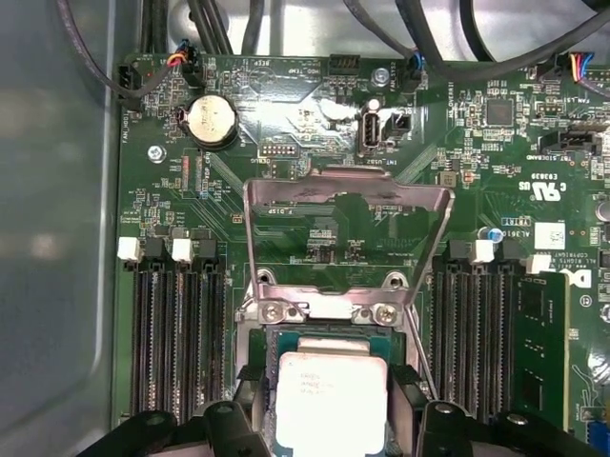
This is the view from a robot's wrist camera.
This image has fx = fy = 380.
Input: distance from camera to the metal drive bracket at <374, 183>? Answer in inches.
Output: 6.3 in from the camera.
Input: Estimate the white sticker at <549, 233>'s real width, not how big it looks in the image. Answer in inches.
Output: Around 0.5 in across.
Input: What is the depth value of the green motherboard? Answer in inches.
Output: It's about 6.5 in away.
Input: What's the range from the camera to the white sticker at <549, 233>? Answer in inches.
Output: Roughly 6.4 in.
